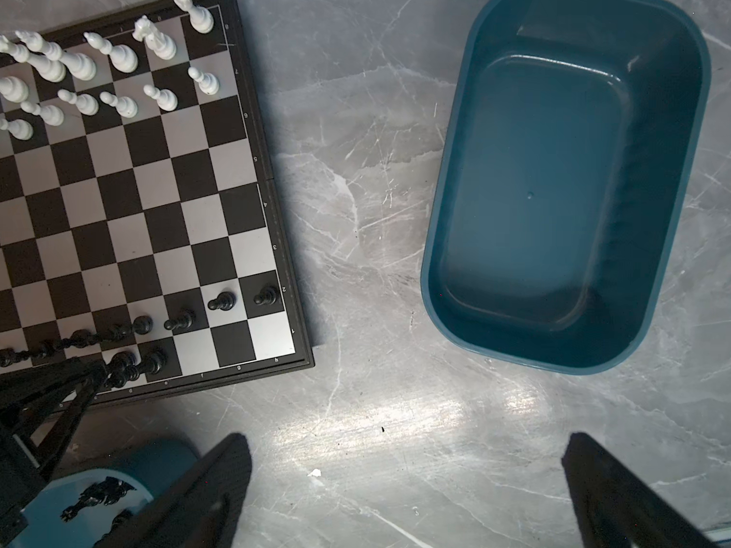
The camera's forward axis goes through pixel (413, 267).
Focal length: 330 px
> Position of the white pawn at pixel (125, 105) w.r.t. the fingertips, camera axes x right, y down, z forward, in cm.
(-23.8, -17.7, 18.2)
